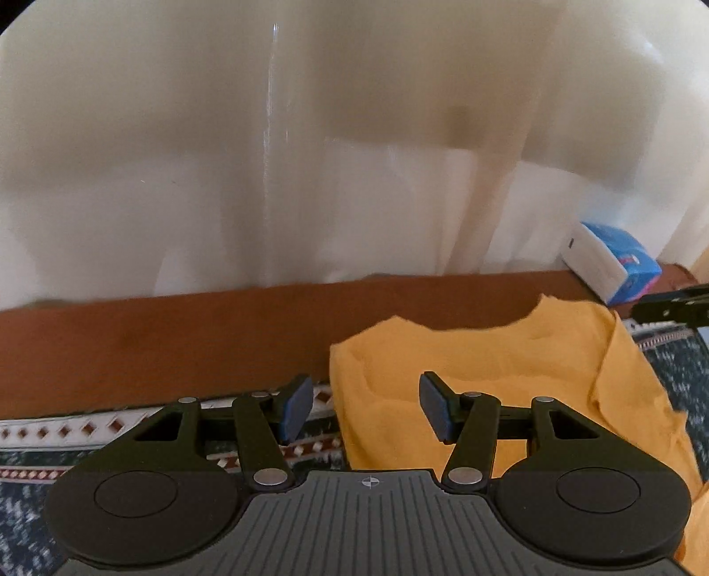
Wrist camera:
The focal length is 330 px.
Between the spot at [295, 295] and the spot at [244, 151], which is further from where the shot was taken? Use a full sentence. For the spot at [244, 151] versus the spot at [295, 295], the deeper object is the spot at [295, 295].
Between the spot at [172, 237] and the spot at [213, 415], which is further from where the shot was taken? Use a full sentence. For the spot at [213, 415] versus the spot at [172, 237], the deeper object is the spot at [172, 237].
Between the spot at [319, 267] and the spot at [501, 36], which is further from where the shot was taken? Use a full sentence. For the spot at [501, 36] versus the spot at [319, 267], the deeper object is the spot at [319, 267].
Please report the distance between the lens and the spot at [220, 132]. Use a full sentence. Looking through the camera, the spot at [220, 132] is about 16.0 cm away.
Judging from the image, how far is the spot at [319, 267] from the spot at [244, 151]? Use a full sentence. The estimated distance from the spot at [244, 151] to the spot at [319, 267] is 10.9 cm.
